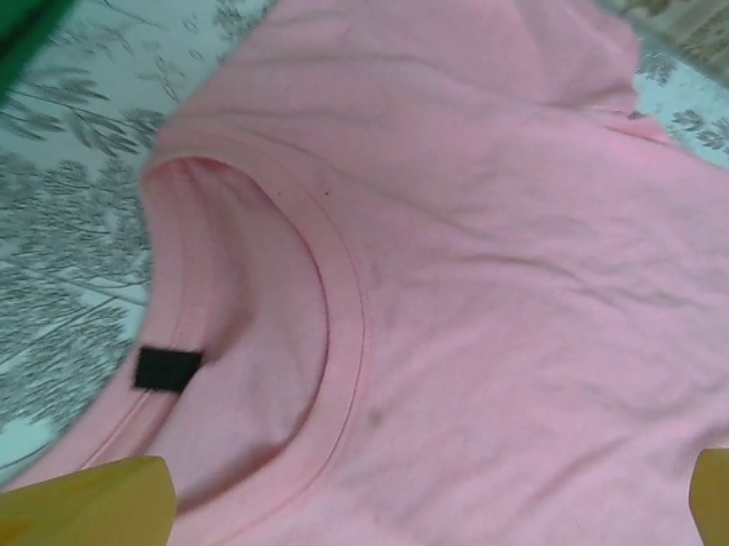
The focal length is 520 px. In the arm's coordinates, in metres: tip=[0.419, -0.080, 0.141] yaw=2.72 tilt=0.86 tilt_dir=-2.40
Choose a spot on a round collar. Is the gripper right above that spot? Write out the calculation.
Round collar: at (343, 367)
Going straight down, the gripper lands at: (297, 469)
Offset right in the picture ≈ 0.018 m
Offset up in the picture ≈ 0.041 m
Picture right, in the arm's axes = (cos(yaw), sin(yaw)) = (cos(2.72), sin(2.72)) = (-0.912, 0.409)
Picture up, in the arm's axes = (-sin(yaw), cos(yaw)) = (-0.409, -0.912)
Move = offset right * picture right + offset up * picture up = 0.018 * (-0.912, 0.409) + 0.041 * (-0.409, -0.912) = (-0.033, -0.030) m
Target = tip + move = (0.419, -0.080) + (-0.033, -0.030) = (0.386, -0.110) m
Length of the move = sqrt((-0.033)^2 + (-0.030)^2) = 0.045 m
Lined up (within 0.02 m)? 0.045 >= 0.02, so no
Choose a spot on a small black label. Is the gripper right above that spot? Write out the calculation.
Small black label: at (167, 367)
Going straight down, the gripper lands at: (297, 469)
Offset right in the picture ≈ -0.051 m
Offset up in the picture ≈ 0.037 m
Picture right, in the arm's axes = (cos(yaw), sin(yaw)) = (cos(2.72), sin(2.72)) = (-0.912, 0.409)
Picture up, in the arm's axes = (-sin(yaw), cos(yaw)) = (-0.409, -0.912)
Move = offset right * picture right + offset up * picture up = -0.051 * (-0.912, 0.409) + 0.037 * (-0.409, -0.912) = (0.031, -0.055) m
Target = tip + move = (0.419, -0.080) + (0.031, -0.055) = (0.450, -0.135) m
Length of the move = sqrt(0.031^2 + (-0.055)^2) = 0.063 m
Lined up (within 0.02 m)? 0.063 >= 0.02, so no
